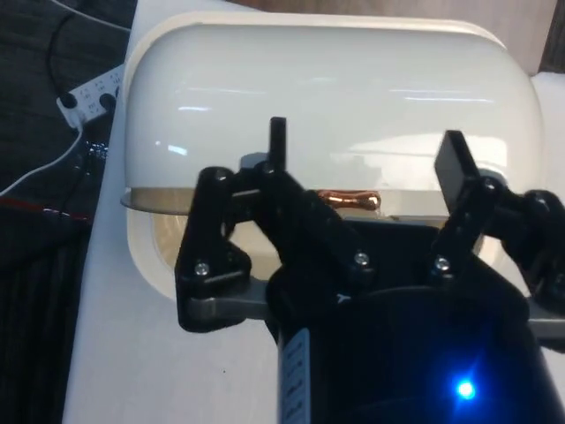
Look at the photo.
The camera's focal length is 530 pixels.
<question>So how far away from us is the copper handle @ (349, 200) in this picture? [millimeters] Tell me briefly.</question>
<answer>Relative to the camera, the copper handle @ (349, 200) sits at a depth of 344 millimeters.</answer>
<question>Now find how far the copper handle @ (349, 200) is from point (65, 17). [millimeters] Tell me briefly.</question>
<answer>Point (65, 17) and the copper handle @ (349, 200) sit about 1275 millimeters from each other.</answer>
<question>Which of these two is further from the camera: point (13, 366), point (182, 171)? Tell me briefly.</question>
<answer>Of point (13, 366) and point (182, 171), the more remote from the camera is point (13, 366).</answer>
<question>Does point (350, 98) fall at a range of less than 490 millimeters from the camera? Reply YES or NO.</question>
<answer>YES</answer>
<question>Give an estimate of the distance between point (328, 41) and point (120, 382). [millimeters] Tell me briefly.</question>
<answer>The 3D distance between point (328, 41) and point (120, 382) comes to 476 millimeters.</answer>
